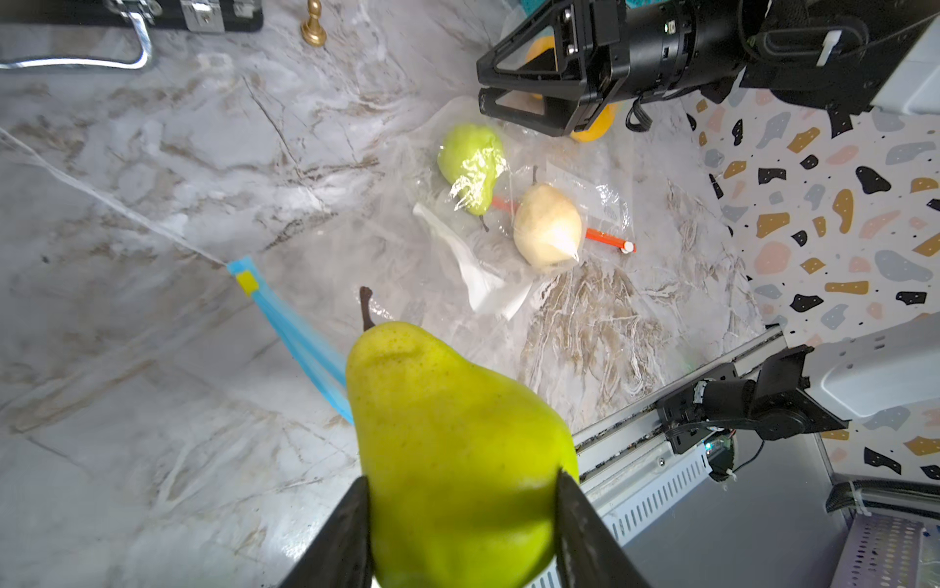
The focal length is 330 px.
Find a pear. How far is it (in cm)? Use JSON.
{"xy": [447, 407], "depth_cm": 10.0}
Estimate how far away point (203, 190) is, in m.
0.275
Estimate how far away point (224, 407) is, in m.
0.252
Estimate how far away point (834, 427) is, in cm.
34.0
